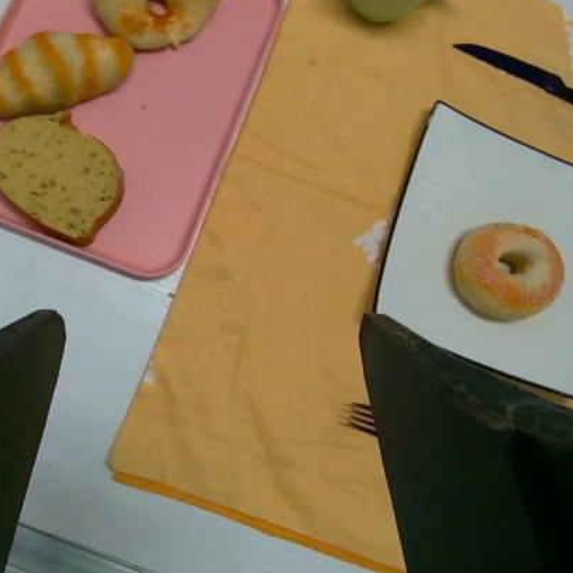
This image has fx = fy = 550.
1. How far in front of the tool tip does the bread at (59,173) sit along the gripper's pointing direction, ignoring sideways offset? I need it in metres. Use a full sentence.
The bread at (59,173) lies ahead of the gripper tips, along the gripper axis, by 0.251 m.
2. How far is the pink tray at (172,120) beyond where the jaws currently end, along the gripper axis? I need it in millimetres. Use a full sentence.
Moving straight along its axis, the tool tip reaches the level of the pink tray at (172,120) after 321 mm.
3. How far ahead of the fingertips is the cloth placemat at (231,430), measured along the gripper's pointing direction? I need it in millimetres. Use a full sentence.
Moving straight along its axis, the tool tip reaches the level of the cloth placemat at (231,430) after 99 mm.
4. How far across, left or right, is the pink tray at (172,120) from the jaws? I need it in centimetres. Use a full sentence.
The arm's lateral step to align the jaws with the pink tray at (172,120) is 4.6 cm to the left.
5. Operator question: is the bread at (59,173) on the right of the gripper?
No
